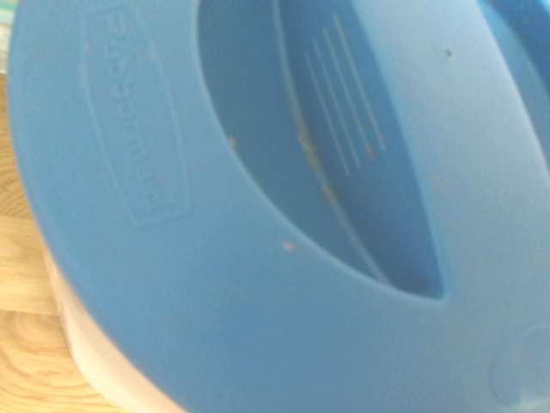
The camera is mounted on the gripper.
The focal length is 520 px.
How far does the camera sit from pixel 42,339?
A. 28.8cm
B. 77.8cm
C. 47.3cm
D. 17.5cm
A. 28.8cm
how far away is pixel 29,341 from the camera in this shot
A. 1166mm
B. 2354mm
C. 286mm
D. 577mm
C. 286mm
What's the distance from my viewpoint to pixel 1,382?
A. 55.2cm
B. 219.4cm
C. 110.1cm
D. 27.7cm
D. 27.7cm
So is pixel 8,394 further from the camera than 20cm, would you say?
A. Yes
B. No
A. Yes
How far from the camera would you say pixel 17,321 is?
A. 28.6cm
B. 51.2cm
A. 28.6cm
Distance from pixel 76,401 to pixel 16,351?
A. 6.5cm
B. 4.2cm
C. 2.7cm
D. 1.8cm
B. 4.2cm
